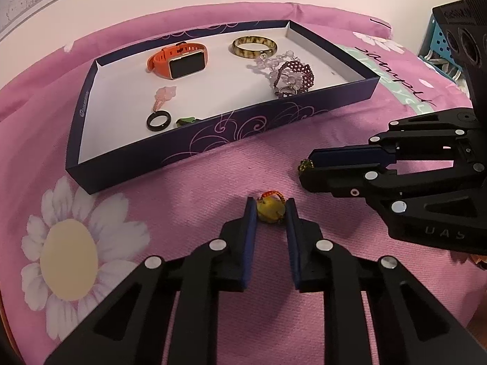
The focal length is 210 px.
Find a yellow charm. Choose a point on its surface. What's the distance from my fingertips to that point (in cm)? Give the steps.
Where the fingertips would meet: at (268, 207), depth: about 13.1 cm
Yellow charm: at (270, 210), depth: about 12.0 cm
Ahead = object depth - fingertip depth = 12.0 - 13.1 = -1.1 cm
Right of the fingertips: about 0.1 cm
Down from the fingertips: about -0.1 cm
Total distance = sqrt(ahead^2 + right^2 + down^2) = sqrt((-1.1)^2 + 0.1^2 + (-0.1)^2) = 1.1 cm
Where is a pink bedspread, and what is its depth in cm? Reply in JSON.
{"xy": [232, 178], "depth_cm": 14.0}
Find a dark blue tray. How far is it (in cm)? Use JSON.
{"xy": [212, 143], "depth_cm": 14.8}
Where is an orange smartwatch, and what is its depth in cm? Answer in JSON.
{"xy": [179, 61], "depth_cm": 19.3}
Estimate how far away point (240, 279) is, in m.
0.066
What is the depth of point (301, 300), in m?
0.094
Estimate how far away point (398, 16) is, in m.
0.486
